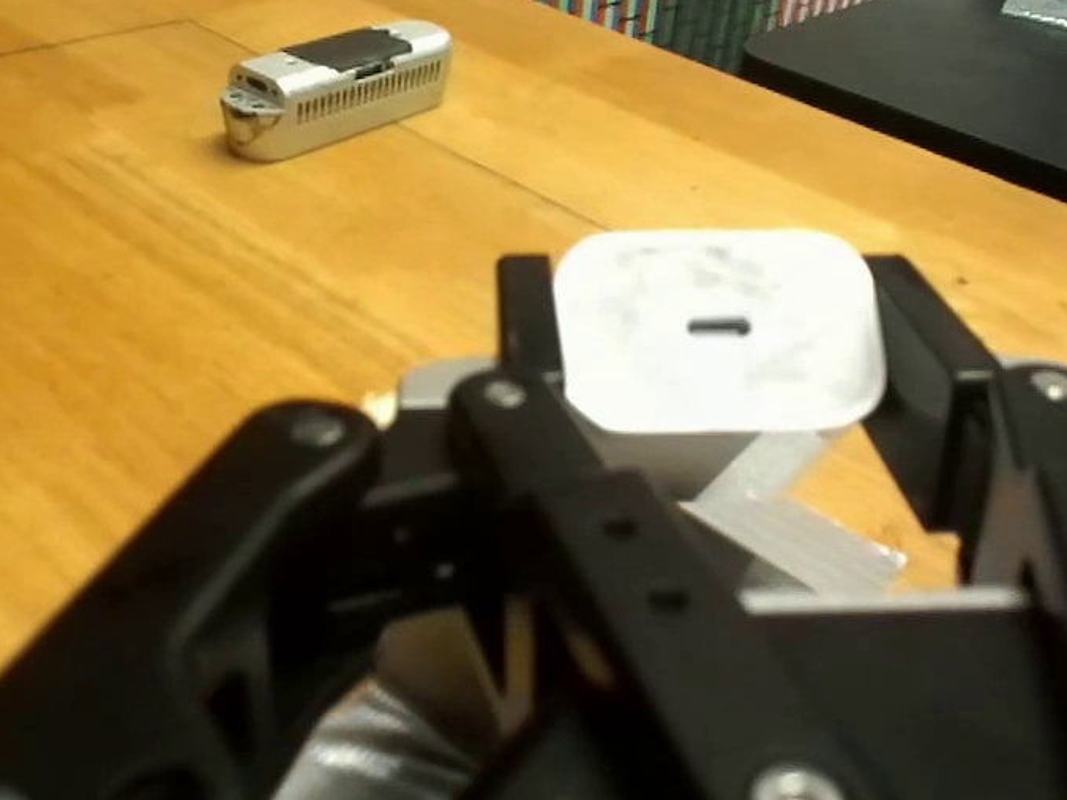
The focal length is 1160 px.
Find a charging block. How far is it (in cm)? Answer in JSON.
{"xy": [714, 321], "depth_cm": 14.6}
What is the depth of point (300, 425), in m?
0.115
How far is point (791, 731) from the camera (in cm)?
7.1
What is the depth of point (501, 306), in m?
0.148
